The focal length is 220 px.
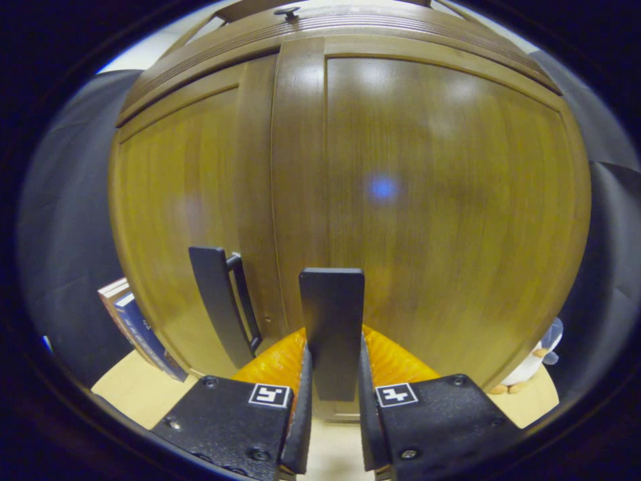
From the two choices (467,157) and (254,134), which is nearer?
(467,157)

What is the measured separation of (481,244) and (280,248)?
0.464 ft

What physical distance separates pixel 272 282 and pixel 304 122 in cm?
13.5

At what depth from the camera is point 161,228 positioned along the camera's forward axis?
175 millimetres

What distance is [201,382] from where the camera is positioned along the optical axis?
57 millimetres

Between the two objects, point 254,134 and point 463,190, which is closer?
point 463,190

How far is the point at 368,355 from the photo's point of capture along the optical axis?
0.308 ft

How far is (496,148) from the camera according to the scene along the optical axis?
8.9cm

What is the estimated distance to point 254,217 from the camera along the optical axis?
0.15 meters

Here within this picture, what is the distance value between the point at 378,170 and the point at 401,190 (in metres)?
0.02

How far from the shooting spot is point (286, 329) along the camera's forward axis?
174 mm

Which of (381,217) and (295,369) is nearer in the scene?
(295,369)

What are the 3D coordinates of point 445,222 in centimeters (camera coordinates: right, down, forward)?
(7.8, -1.3, 11.6)

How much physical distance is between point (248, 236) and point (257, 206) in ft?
0.09

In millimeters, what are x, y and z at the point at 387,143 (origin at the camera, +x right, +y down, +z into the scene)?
(40, -67, 112)

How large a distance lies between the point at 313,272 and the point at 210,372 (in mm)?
335

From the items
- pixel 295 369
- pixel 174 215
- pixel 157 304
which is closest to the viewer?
pixel 295 369

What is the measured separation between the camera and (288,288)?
159 millimetres

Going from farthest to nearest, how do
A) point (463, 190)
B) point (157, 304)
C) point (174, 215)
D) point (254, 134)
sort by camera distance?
point (157, 304) → point (174, 215) → point (254, 134) → point (463, 190)

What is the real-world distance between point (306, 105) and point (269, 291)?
16.0cm

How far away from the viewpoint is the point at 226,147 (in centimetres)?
13.7

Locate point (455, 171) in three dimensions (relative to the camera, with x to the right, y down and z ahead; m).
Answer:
(0.080, -0.048, 0.104)

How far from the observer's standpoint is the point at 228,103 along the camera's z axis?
0.12 meters
